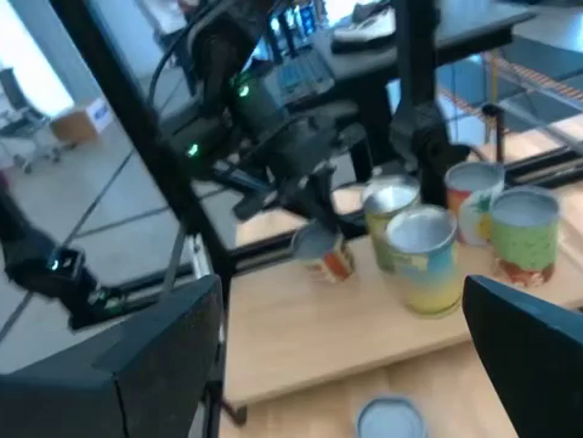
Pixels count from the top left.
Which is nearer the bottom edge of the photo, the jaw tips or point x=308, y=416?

point x=308, y=416

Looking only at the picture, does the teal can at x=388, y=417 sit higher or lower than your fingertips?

lower

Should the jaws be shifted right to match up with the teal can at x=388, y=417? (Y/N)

Y

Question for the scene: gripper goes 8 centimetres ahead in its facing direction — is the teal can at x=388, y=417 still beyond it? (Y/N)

Y

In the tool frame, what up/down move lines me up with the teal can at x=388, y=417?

down 24.4 centimetres

